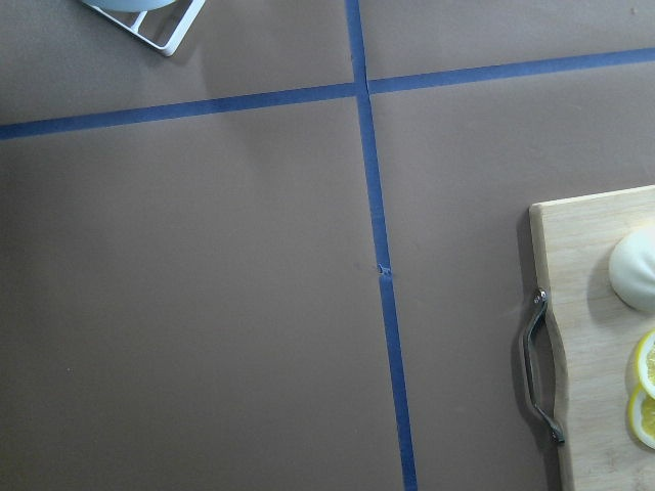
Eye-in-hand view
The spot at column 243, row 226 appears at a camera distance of 13.4 inches.
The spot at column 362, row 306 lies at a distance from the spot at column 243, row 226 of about 4.1 inches.
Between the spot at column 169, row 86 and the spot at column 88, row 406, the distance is 9.3 inches.
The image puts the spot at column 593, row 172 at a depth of 13.8 inches.
